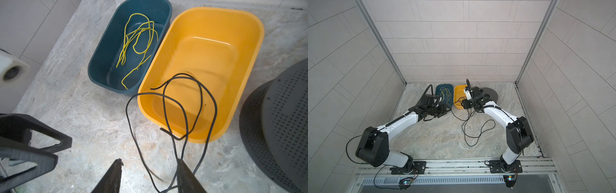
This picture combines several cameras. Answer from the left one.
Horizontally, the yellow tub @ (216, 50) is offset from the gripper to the right.
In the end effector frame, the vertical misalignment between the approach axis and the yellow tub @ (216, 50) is 7.8 centimetres up.
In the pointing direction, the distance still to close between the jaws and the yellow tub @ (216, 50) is 21.9 centimetres.
